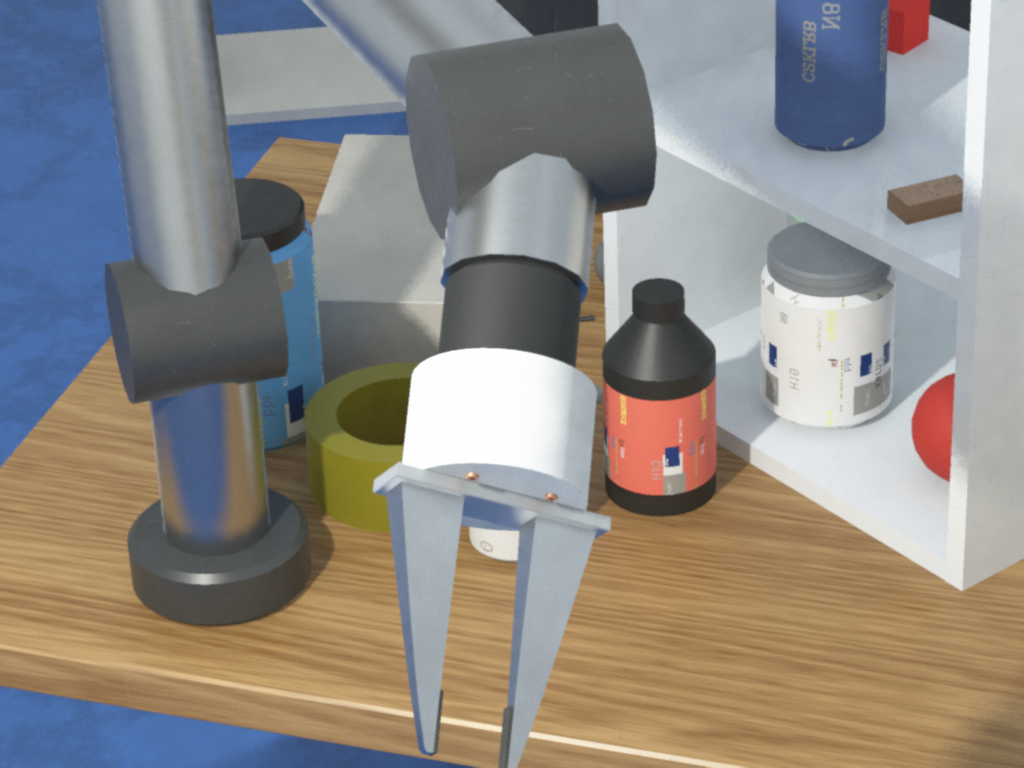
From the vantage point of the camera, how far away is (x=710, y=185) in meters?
1.88

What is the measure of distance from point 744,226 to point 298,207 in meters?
0.30

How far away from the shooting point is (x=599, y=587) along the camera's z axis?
1.71 meters

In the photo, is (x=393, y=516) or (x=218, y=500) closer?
(x=393, y=516)

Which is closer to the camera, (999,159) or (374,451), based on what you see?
(999,159)

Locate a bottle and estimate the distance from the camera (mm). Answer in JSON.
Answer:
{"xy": [659, 406], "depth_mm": 1733}

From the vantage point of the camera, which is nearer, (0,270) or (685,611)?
(685,611)

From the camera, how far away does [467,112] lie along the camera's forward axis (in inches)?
47.51

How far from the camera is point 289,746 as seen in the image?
2.77 metres

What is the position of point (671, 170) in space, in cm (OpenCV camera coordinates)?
(9.7, -13.0, 185.3)

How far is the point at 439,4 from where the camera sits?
4.176 ft

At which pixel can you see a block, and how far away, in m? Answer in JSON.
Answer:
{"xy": [927, 199], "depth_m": 1.659}

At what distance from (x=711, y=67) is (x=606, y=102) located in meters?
0.63

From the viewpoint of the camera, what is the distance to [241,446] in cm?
166.3

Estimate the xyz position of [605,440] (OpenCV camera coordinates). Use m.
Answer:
(0.054, 0.033, 1.775)

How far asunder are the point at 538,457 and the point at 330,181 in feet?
2.89

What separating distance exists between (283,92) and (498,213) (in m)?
2.75

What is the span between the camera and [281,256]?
1785mm

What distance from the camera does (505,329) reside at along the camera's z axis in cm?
118.6
